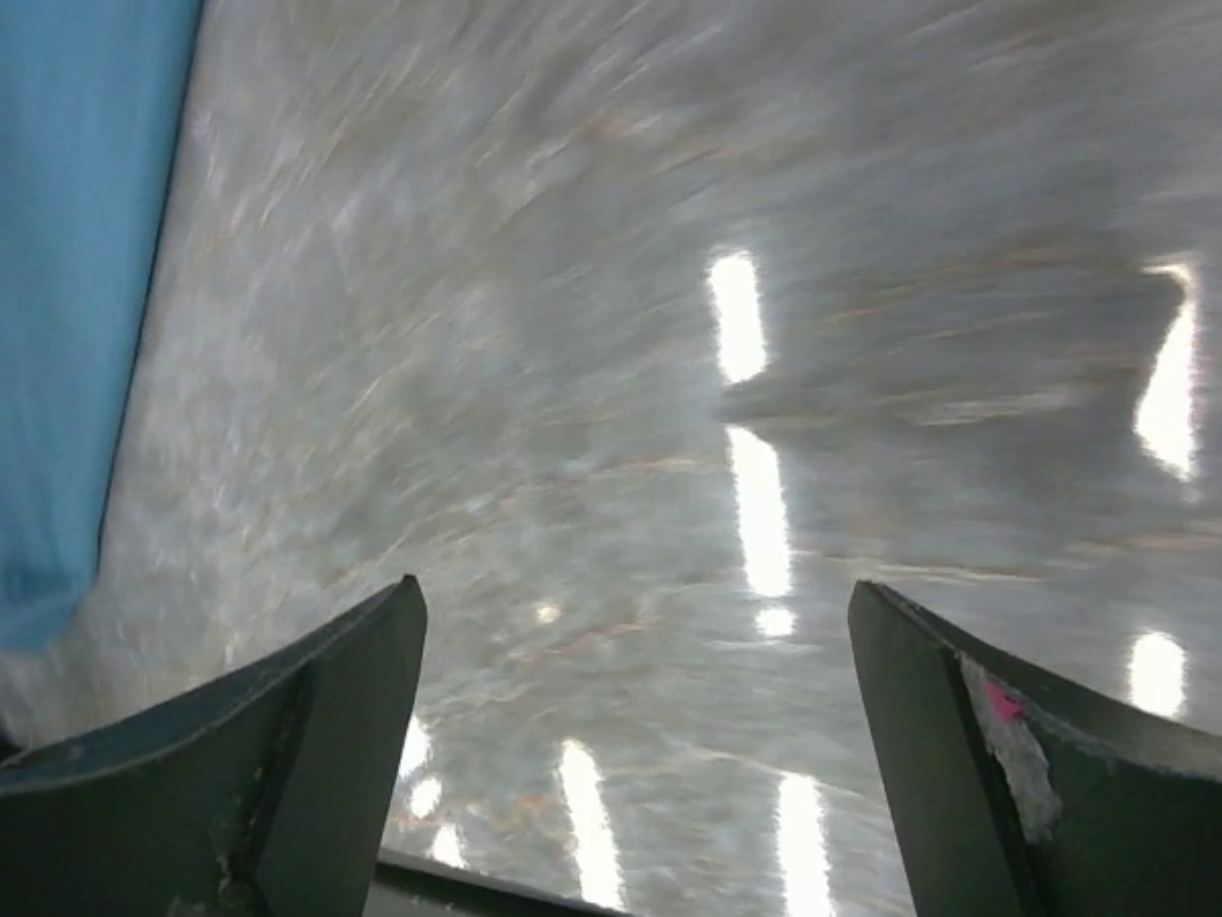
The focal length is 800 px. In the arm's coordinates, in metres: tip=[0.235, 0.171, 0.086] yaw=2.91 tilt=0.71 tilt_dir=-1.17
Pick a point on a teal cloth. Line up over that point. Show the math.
Teal cloth: pixel (92, 70)
Going straight down, the gripper lands at: (758, 496)
Gap right in the image ≈ -0.234 m
Gap up in the image ≈ 0.120 m
Image right, in the arm's axes = (cos(yaw), sin(yaw)) = (cos(2.91), sin(2.91)) = (-0.973, 0.230)
Image up, in the arm's axes = (-sin(yaw), cos(yaw)) = (-0.230, -0.973)
Move = gap right × image right + gap up × image up = -0.234 × (-0.973, 0.230) + 0.120 × (-0.230, -0.973) = (0.200, -0.171) m
Goal = tip + move = (0.235, 0.171) + (0.200, -0.171) = (0.435, 0.000) m
Distance to move = √(0.200² + (-0.171)²) = 0.263 m
Lined up already (within 0.02 m)? 0.263 ≥ 0.02, so no
